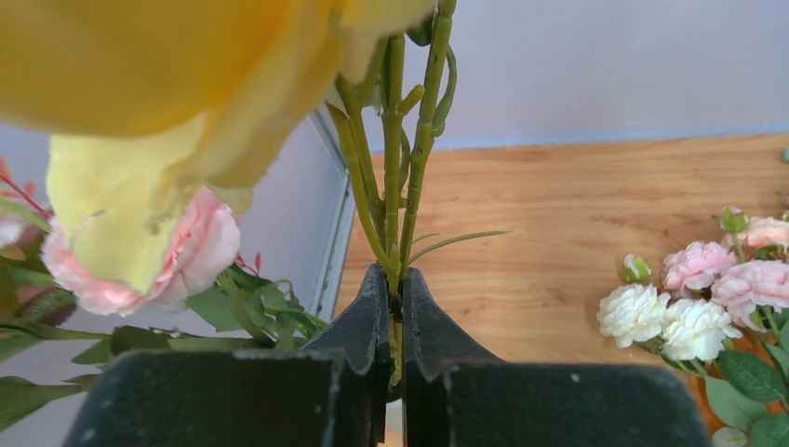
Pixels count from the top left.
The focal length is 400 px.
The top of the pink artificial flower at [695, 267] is 2 inches above the table.
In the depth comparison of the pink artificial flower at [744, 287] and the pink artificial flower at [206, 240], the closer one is the pink artificial flower at [206, 240].
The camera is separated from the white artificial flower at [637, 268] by 18 inches.
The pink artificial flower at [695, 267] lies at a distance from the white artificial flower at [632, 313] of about 3 inches.
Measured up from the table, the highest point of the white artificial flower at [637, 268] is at 1 inch.
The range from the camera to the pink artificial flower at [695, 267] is 17 inches.
